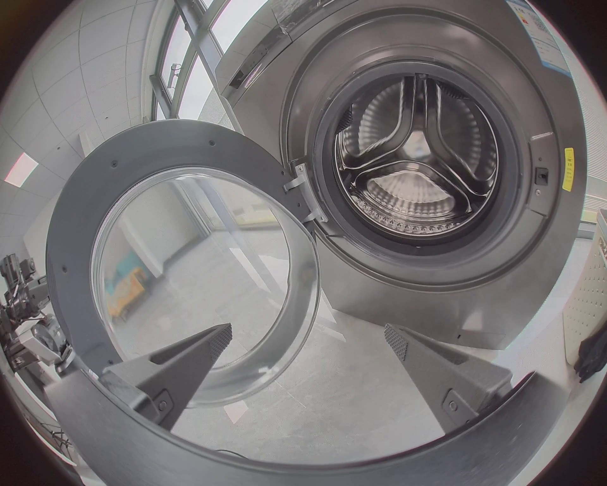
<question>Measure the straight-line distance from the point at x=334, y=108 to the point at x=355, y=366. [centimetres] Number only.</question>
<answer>60.9</answer>
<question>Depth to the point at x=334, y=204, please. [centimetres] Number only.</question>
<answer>30.6</answer>
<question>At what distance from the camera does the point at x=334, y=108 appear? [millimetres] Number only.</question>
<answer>190</answer>
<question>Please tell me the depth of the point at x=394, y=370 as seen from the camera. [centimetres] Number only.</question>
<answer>34.7</answer>
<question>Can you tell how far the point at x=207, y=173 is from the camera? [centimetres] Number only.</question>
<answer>17.5</answer>
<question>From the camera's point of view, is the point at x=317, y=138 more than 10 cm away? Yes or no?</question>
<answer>Yes</answer>
